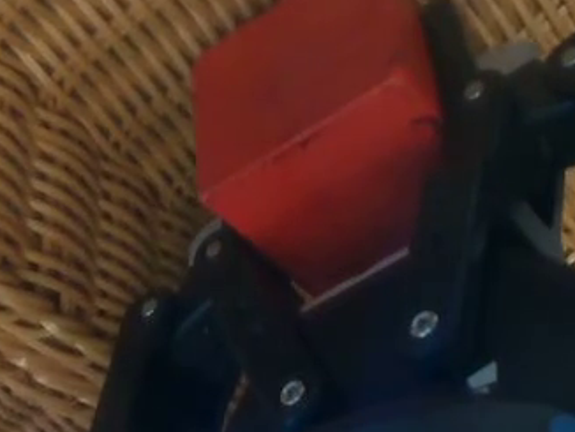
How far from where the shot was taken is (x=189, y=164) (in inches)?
11.98

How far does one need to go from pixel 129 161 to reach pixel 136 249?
0.083 feet

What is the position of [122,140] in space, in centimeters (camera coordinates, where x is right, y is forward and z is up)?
(-4.5, 29.4, 2.1)

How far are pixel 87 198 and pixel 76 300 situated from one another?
30 millimetres

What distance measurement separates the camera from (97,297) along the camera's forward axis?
0.911 ft

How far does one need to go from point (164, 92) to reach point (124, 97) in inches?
0.43

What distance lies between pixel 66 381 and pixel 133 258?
0.038m

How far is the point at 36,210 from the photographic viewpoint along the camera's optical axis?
0.878 ft

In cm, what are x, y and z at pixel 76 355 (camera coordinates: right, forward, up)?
(-5.4, 27.2, -3.6)

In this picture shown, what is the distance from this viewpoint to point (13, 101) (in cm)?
27.1

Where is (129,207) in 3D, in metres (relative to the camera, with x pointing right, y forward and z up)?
(-0.044, 0.298, 0.003)

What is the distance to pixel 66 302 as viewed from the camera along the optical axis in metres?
0.268

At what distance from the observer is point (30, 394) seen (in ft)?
0.932

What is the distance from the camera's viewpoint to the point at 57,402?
0.944 ft

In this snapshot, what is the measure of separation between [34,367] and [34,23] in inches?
3.44

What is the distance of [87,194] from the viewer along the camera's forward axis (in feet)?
0.932

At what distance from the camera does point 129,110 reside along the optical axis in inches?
11.41

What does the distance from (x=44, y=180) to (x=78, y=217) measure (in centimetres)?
1.4
